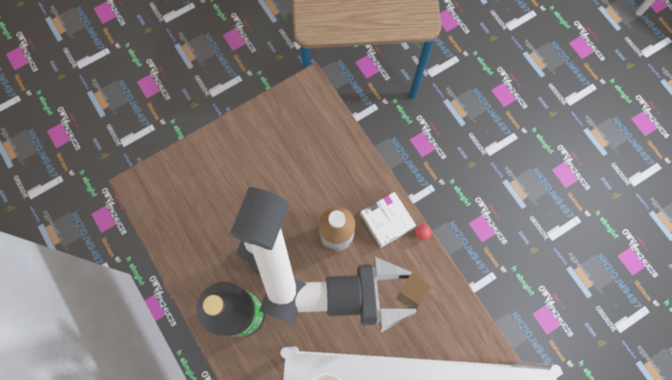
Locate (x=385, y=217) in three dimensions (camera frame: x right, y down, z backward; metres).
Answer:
(0.104, 0.058, -1.202)

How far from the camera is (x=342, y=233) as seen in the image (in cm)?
108.0

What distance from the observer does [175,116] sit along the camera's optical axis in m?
2.115

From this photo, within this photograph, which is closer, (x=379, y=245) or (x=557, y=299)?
(x=379, y=245)

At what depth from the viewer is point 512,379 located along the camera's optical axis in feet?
3.112

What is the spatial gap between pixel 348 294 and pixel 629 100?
1703 mm

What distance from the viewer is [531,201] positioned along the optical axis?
2.033 m

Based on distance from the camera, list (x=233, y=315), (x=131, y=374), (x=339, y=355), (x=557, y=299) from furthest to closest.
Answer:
(x=557, y=299) → (x=131, y=374) → (x=339, y=355) → (x=233, y=315)

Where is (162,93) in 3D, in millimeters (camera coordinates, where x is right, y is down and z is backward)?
(-648, -360, -2139)

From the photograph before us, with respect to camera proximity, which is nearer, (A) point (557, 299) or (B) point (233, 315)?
(B) point (233, 315)

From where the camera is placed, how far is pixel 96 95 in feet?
7.010

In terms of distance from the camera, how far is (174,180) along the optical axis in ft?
4.107

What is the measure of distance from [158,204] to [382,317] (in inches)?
23.10

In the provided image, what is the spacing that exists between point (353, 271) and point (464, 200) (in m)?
0.943

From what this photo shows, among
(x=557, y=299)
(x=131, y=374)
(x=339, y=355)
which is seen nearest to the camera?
(x=339, y=355)

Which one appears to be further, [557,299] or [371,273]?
[557,299]

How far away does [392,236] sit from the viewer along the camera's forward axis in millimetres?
1192

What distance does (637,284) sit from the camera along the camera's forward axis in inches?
77.08

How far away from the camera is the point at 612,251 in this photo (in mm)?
1987

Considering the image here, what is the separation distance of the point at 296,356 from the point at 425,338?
325 mm

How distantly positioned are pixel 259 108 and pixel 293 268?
0.374 m

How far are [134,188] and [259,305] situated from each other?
40.0 cm

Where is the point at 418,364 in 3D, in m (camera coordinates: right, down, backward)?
(0.137, 0.292, -0.955)
